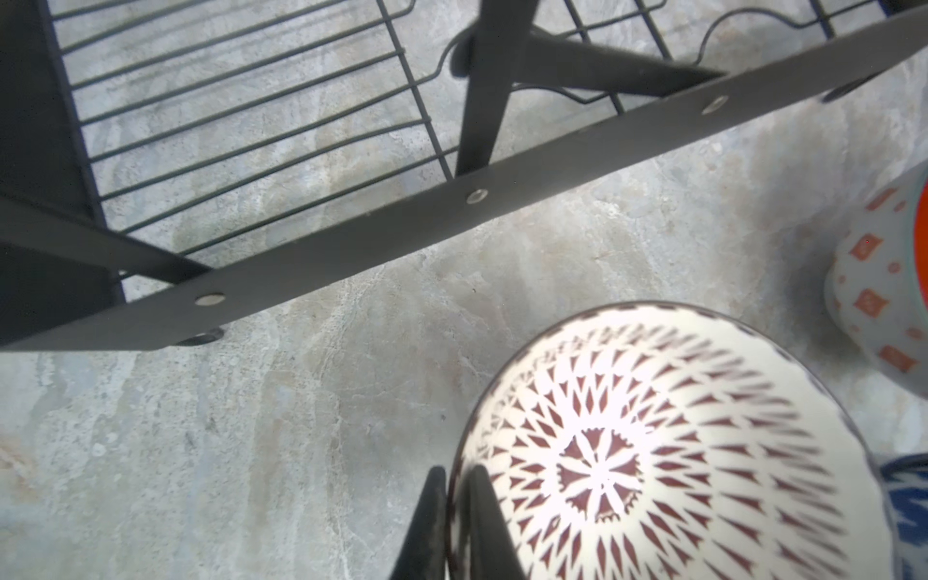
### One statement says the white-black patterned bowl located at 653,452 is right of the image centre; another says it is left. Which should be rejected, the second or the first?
The second

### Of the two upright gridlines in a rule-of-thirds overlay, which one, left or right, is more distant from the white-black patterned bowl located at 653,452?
Left

